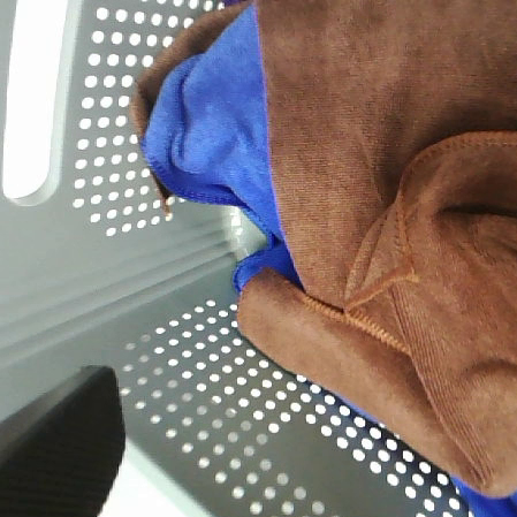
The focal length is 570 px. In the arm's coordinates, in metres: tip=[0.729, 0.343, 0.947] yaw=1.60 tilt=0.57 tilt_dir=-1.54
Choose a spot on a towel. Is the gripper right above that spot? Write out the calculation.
Towel: pixel (468, 230)
Spot straight below the gripper: (510, 237)
Error right in the picture ≈ -0.017 m
Error up in the picture ≈ -0.001 m
Picture right, in the arm's axes = (cos(yaw), sin(yaw)) = (cos(1.60), sin(1.60)) = (-0.029, 1.000)
Picture up, in the arm's axes = (-sin(yaw), cos(yaw)) = (-1.000, -0.029)
Move = error right × picture right + error up × picture up = -0.017 × (-0.029, 1.000) + (-0.001) × (-1.000, -0.029) = (0.001, -0.017) m
Goal = tip + move = (0.729, 0.343) + (0.001, -0.017) = (0.730, 0.326) m
Distance to move = √(0.001² + (-0.017)²) = 0.017 m
Lined up (within 0.02 m)? 0.017 < 0.02, so yes
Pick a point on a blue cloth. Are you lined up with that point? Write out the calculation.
Blue cloth: pixel (204, 128)
Spot straight below the gripper: (510, 237)
Error right in the picture ≈ -0.159 m
Error up in the picture ≈ 0.027 m
Picture right, in the arm's axes = (cos(yaw), sin(yaw)) = (cos(1.60), sin(1.60)) = (-0.029, 1.000)
Picture up, in the arm's axes = (-sin(yaw), cos(yaw)) = (-1.000, -0.029)
Move = error right × picture right + error up × picture up = -0.159 × (-0.029, 1.000) + 0.027 × (-1.000, -0.029) = (-0.022, -0.160) m
Goal = tip + move = (0.729, 0.343) + (-0.022, -0.160) = (0.707, 0.183) m
Distance to move = √((-0.022)² + (-0.160)²) = 0.162 m
Lined up (within 0.02 m)? 0.162 ≥ 0.02, so no
